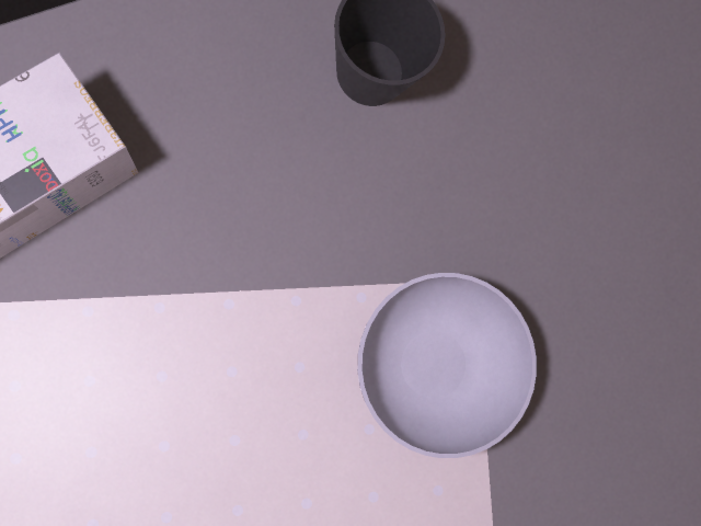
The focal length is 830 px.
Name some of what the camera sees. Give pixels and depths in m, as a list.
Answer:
- bowl [447, 365]: 0.619 m
- cup [386, 46]: 0.643 m

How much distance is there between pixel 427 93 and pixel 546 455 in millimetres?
294

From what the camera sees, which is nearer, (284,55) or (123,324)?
(123,324)

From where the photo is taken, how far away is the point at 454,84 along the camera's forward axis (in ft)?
2.137

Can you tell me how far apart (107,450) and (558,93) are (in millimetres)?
436

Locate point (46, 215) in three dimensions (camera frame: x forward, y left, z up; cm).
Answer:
(56.5, 20.2, 3.2)

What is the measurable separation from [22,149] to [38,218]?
53mm

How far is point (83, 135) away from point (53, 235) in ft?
0.315

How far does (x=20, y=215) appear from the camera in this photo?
531 mm

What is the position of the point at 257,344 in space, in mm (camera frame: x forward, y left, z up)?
(606, 67, -59)

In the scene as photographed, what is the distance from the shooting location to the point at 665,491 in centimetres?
63.4

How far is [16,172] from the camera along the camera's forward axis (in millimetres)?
526

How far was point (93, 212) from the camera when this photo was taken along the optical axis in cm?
60.2

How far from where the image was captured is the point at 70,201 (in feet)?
1.868

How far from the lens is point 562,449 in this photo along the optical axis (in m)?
0.627

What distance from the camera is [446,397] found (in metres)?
0.615
